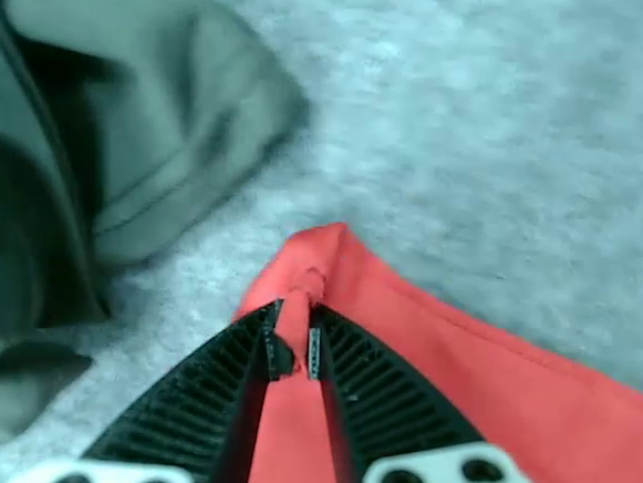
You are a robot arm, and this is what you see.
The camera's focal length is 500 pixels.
[request] distance from camera to pixel 374,420, in centimetres? Roughly is fine.
[reply] I'd estimate 9 centimeters.
[request] Pixel 219,391 to pixel 323,4, how far, in centimetres? Roughly is fine.
[reply] Estimated: 9 centimeters.
[request] Compute the depth of pixel 581,126 in camera coordinates. In centimetres, please. Roughly is fine.
[reply] 13 centimeters, roughly.
[request] What's the camera depth reading for pixel 213,276, in centimetres? Roughly is fine.
[reply] I'd say 14 centimeters.
[request] camera to pixel 489,472 longer than camera to pixel 323,4? True or false?
[reply] False.
[request] Estimate the distance from the camera to pixel 219,391. In centimetres, please. Roughly is fine.
[reply] That's 10 centimeters.
